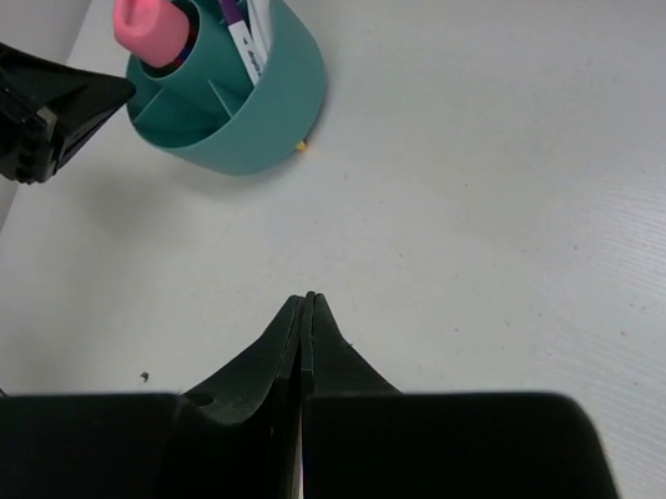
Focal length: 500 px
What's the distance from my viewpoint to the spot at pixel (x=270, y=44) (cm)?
Approximately 32.7cm.
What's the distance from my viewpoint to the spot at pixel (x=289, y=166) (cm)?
Approximately 41.8cm.
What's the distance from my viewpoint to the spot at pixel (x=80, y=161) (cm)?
Approximately 56.5cm.
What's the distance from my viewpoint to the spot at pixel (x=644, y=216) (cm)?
Approximately 28.9cm.
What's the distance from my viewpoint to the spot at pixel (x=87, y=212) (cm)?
Approximately 54.2cm.
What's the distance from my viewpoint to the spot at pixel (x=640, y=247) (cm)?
Approximately 28.8cm.
